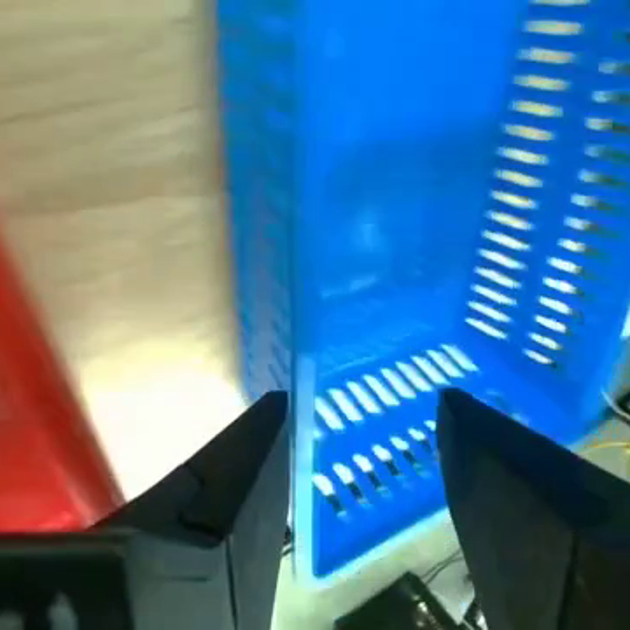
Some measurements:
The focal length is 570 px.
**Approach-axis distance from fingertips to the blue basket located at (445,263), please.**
10.3 centimetres

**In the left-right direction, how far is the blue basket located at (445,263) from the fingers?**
Right: 3.6 centimetres

